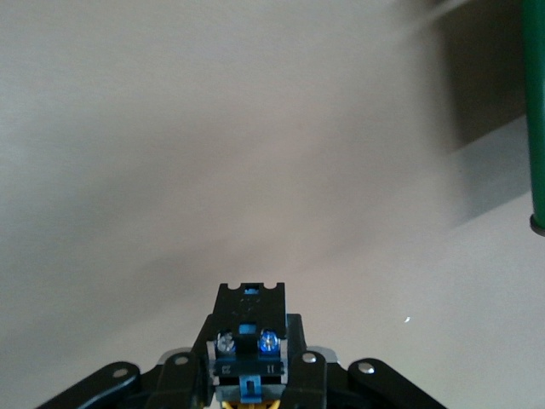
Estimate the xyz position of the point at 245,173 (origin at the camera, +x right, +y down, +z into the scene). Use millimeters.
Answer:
(-20, -24, 227)

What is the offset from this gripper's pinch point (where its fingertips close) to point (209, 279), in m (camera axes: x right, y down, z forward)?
(-0.042, -0.007, 0.095)

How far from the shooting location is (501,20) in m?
0.212

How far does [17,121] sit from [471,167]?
0.312 metres

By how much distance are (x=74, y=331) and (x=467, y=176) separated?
1.103 ft

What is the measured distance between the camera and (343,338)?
321 mm

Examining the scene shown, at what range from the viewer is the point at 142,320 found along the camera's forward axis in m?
0.265

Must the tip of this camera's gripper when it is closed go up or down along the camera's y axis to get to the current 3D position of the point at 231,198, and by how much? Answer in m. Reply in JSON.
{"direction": "up", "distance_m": 0.069}

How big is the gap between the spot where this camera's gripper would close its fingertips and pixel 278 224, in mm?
100

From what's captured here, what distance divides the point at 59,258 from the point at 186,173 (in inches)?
4.29

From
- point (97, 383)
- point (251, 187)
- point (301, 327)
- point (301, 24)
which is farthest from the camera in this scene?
point (251, 187)

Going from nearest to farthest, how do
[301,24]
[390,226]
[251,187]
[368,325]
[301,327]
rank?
[301,327]
[301,24]
[251,187]
[390,226]
[368,325]

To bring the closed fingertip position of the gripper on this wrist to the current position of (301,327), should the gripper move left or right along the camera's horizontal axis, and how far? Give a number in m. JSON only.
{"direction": "right", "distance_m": 0.022}

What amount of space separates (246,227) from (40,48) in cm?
16.1

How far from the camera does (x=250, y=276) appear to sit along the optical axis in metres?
0.266

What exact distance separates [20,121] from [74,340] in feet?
0.565

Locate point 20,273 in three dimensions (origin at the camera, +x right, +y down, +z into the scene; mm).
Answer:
(-178, 46, 228)

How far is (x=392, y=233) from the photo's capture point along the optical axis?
0.901 ft

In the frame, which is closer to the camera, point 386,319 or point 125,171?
point 125,171

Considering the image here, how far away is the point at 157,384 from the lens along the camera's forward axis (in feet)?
0.325

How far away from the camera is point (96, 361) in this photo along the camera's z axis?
0.275 meters

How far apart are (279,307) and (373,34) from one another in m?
0.174

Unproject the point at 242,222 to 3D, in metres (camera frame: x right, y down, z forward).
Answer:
(-0.024, 0.011, 0.243)

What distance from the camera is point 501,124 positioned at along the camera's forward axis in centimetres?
24.7

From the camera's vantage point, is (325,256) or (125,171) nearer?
(125,171)

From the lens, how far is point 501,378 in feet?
1.346
